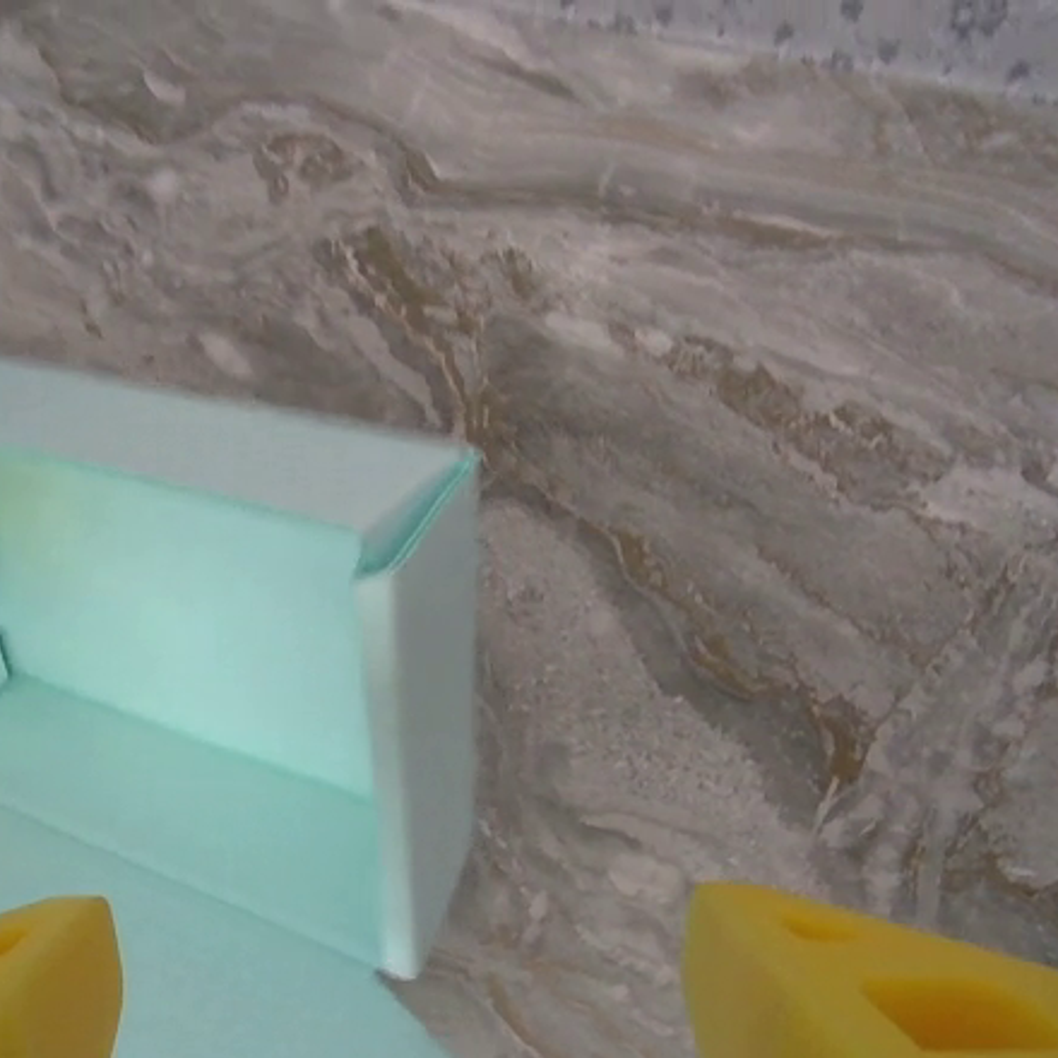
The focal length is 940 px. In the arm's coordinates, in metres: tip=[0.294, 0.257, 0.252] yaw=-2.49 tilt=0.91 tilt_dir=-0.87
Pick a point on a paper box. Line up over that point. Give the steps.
Paper box: at (181, 698)
Where the gripper would land: (450, 1015)
Gap right in the image ~ -0.065 m
Gap up in the image ~ 0.073 m
Image right, in the arm's axes = (cos(yaw), sin(yaw)) = (cos(-2.49), sin(-2.49)) = (-0.795, -0.606)
Image up, in the arm's axes = (-sin(yaw), cos(yaw)) = (0.606, -0.795)
Move = gap right * image right + gap up * image up = -0.065 * (-0.795, -0.606) + 0.073 * (0.606, -0.795) = (0.096, -0.019) m
Target = tip + move = (0.294, 0.257) + (0.096, -0.019) = (0.390, 0.238) m
Length of the move = sqrt(0.096**2 + (-0.019)**2) = 0.098 m
Lined up before moving (within 0.02 m)? 0.098 >= 0.02, so no
